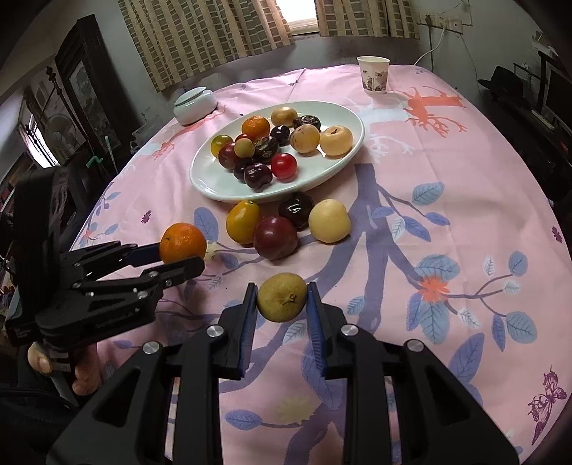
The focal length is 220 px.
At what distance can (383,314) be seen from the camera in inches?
5.79

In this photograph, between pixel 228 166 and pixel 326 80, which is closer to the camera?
pixel 228 166

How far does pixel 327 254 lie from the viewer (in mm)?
194

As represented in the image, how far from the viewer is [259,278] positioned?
0.197 metres

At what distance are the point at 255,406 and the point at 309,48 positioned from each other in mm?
1299

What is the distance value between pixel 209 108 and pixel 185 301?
573 mm

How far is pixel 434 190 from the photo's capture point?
0.193 metres

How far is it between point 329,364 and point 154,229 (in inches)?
12.25

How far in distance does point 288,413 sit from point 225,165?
0.295m

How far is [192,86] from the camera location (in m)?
1.100

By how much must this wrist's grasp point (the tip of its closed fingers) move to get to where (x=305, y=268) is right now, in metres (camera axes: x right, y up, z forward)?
(0.019, 0.006, 0.063)

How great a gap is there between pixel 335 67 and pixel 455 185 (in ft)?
2.002

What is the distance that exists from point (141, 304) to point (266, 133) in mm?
307

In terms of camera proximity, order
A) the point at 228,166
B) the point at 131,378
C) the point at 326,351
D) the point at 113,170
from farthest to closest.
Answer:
the point at 113,170 → the point at 228,166 → the point at 326,351 → the point at 131,378

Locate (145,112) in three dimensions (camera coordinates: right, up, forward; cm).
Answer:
(-107.6, 94.6, 128.0)

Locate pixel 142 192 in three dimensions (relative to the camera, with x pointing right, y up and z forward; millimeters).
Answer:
(-284, 82, 373)

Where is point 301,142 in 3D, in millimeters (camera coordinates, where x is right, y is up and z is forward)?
(24, 116, 262)

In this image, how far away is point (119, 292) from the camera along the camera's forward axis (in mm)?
106

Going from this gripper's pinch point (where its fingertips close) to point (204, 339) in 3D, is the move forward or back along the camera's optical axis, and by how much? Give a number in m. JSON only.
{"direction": "back", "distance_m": 0.059}

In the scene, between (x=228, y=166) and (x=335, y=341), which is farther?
(x=228, y=166)

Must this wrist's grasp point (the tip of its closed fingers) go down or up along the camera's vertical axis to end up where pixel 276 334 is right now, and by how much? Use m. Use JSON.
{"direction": "down", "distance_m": 0.044}

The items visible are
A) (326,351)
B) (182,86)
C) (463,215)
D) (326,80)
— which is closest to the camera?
(326,351)

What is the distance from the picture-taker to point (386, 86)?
0.391m

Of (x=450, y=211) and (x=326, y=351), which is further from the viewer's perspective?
(x=450, y=211)

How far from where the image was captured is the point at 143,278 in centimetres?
12.2

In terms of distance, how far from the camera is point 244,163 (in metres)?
0.267

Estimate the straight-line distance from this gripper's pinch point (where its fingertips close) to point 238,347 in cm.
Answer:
6.1
